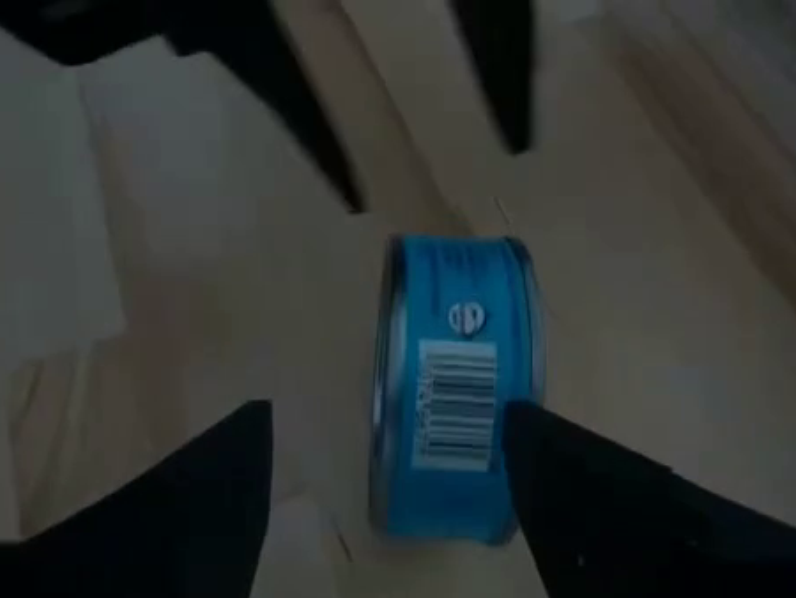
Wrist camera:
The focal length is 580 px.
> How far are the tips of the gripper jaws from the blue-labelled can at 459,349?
Something like 0.027 metres.
